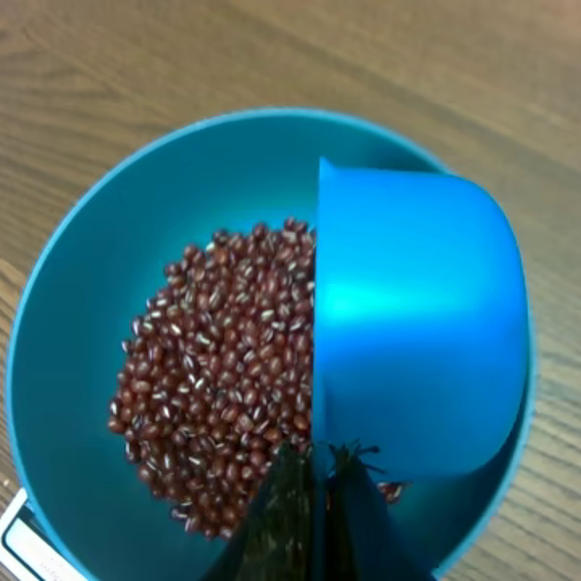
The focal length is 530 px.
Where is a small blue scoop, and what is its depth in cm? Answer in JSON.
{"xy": [420, 292], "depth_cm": 10.6}
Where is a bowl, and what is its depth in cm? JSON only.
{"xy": [226, 175], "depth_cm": 20.6}
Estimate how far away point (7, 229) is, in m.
0.297
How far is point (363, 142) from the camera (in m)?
0.186
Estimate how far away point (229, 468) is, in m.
0.196
